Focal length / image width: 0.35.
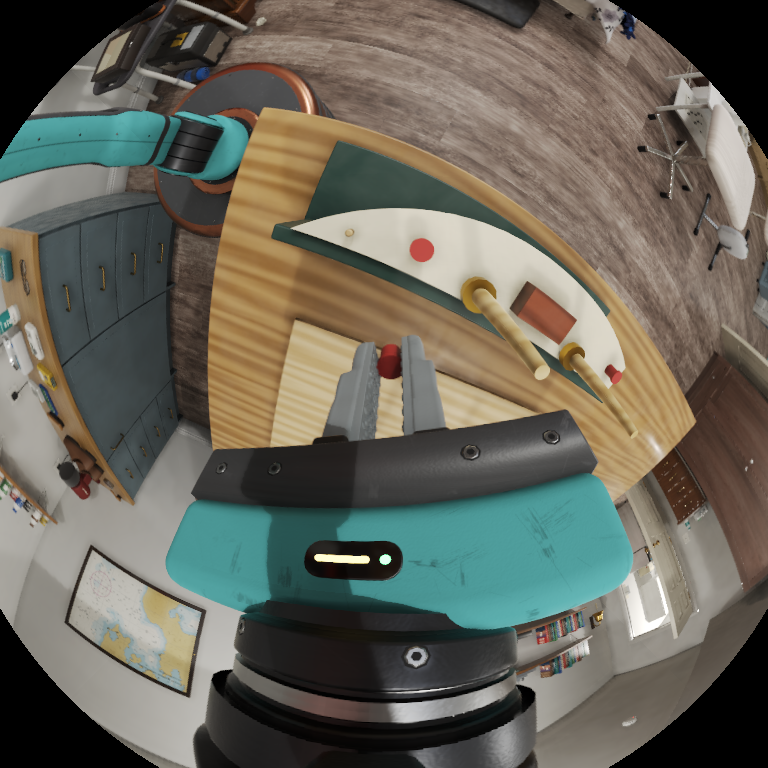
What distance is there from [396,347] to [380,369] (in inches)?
0.67

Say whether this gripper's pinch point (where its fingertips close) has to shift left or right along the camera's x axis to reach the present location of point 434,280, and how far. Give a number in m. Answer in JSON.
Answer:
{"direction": "right", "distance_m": 0.031}

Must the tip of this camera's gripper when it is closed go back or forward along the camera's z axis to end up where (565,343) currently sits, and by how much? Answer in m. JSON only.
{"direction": "forward", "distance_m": 0.043}

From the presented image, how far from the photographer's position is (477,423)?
0.39 metres

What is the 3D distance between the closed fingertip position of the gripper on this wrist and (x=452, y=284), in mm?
71

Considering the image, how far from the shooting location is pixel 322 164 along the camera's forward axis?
0.655 ft

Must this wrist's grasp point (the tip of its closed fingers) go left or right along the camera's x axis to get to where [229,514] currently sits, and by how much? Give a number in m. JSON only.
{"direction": "left", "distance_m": 0.043}

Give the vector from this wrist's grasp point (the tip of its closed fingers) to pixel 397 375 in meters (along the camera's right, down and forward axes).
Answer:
(0.003, 0.012, -0.008)

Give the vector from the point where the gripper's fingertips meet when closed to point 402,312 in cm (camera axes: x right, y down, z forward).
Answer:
(1.7, -6.5, 14.7)

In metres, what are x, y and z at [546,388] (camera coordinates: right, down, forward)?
(0.248, 0.007, 0.357)

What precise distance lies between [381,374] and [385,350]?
1.4cm

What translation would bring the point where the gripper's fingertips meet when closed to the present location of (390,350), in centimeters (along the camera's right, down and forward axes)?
(-0.1, -0.1, -0.8)

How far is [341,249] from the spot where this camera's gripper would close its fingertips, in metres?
0.08

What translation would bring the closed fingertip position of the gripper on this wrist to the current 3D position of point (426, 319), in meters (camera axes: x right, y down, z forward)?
(0.045, -0.058, 0.151)

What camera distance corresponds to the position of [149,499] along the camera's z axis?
1148 millimetres

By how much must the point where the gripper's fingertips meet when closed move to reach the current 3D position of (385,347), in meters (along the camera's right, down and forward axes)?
(-0.003, -0.003, -0.003)

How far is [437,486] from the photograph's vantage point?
0.173 ft

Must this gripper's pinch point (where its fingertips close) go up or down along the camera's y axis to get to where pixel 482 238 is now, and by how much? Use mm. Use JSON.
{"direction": "up", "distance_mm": 80}

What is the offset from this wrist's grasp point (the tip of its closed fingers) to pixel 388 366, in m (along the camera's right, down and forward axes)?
(-0.002, 0.008, -0.011)
